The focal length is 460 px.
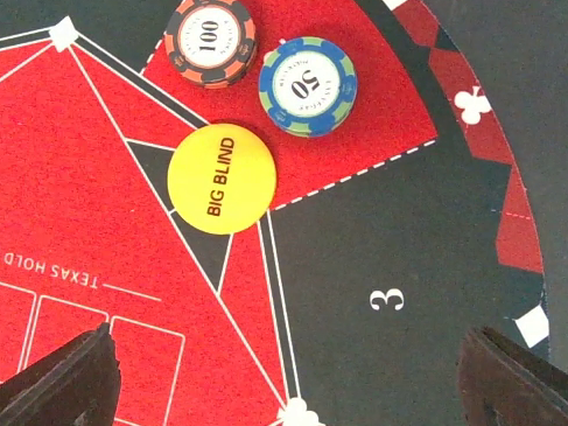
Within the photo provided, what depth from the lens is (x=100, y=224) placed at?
20.8 centimetres

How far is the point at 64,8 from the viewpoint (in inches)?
8.27

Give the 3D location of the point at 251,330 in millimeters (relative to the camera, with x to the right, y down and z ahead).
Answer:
(-14, 51, 200)

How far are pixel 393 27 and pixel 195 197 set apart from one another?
113mm

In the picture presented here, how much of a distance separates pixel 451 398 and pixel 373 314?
4.6cm

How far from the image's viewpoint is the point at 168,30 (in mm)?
194

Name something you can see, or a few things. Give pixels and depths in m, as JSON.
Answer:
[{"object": "yellow Big Blind button", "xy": [224, 176], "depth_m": 0.198}]

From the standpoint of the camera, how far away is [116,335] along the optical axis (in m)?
0.21

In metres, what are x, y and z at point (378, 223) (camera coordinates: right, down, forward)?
(0.040, 0.004, 0.195)

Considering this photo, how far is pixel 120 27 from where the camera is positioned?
207mm

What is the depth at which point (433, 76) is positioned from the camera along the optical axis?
193mm

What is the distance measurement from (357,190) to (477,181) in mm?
50

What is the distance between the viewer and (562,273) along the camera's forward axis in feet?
0.62

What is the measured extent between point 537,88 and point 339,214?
9.8 centimetres

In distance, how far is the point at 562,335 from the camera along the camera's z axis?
189 mm
